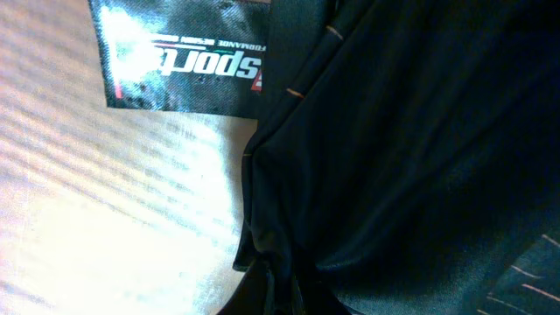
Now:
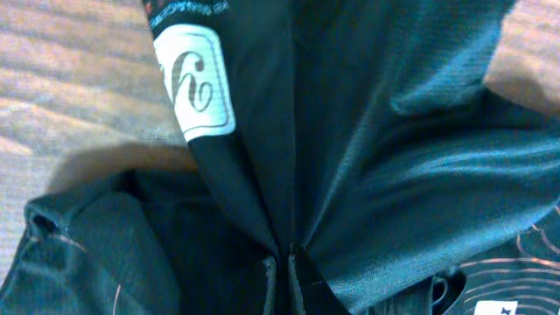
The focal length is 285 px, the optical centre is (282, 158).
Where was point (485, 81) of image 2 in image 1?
out of view
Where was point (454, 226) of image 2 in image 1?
out of view
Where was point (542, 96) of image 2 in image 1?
out of view
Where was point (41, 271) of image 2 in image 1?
out of view
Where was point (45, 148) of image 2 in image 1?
out of view
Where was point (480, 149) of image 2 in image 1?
out of view
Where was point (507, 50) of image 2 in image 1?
out of view
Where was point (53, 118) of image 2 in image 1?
out of view
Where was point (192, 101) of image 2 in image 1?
out of view
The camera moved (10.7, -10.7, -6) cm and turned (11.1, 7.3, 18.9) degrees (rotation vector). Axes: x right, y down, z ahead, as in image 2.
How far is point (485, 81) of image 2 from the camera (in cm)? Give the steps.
Same point in image 1: out of view, so can't triangulate
Depth by eye ≈ 13.0 cm
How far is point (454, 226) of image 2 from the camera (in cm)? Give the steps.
Same point in image 1: out of view, so can't triangulate
Depth by eye ≈ 13.3 cm
